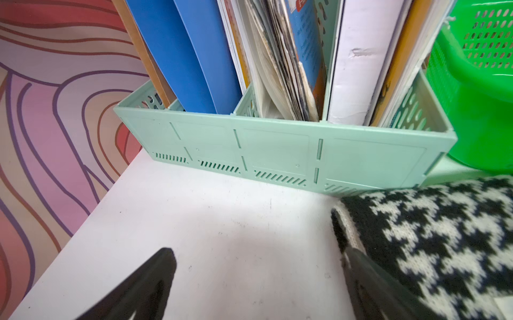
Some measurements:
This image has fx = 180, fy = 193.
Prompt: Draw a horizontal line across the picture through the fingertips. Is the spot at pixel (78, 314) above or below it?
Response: below

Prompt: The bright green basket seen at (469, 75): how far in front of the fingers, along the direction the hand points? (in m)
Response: ~0.095 meters

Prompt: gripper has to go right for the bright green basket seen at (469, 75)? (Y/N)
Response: Y

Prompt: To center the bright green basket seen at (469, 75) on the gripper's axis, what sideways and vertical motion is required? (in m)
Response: right 0.173 meters and up 0.079 meters

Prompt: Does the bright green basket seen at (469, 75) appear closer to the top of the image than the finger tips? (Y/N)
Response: Y

